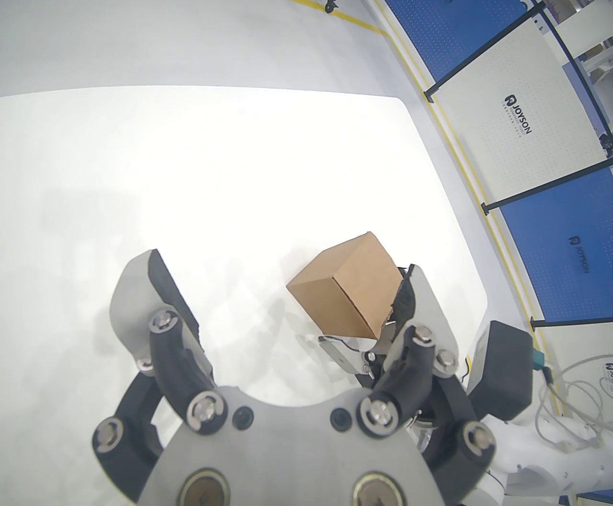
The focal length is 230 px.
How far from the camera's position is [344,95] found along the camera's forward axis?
16.60 inches

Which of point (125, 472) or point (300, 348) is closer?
point (125, 472)

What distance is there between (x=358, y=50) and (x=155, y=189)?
250.5 cm

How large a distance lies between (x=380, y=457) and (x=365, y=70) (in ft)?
8.144

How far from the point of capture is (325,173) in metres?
0.347

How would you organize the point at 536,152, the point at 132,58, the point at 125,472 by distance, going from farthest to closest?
the point at 536,152
the point at 132,58
the point at 125,472

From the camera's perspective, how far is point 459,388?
73 millimetres

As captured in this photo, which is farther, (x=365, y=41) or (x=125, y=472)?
(x=365, y=41)

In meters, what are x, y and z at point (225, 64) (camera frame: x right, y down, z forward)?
(-0.335, -0.955, 1.095)

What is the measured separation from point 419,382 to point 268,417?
0.145 ft

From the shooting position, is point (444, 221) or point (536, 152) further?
point (536, 152)

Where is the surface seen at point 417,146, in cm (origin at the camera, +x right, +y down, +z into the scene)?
(31.5, -27.8, 56.4)

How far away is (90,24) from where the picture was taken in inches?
31.10

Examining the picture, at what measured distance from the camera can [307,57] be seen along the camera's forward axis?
57.73 inches

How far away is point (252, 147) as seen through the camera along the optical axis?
0.283 m

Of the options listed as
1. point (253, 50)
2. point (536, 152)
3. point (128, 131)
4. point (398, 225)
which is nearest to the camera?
point (128, 131)

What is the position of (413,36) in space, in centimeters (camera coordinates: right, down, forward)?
(130.0, -237.8, 228.6)

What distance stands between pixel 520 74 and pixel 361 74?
1.483 metres

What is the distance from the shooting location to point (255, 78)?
117.3 cm

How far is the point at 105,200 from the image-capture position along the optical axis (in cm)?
18.7

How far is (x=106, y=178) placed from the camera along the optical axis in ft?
0.627

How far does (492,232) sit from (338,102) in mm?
2976

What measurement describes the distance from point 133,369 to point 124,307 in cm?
13.7
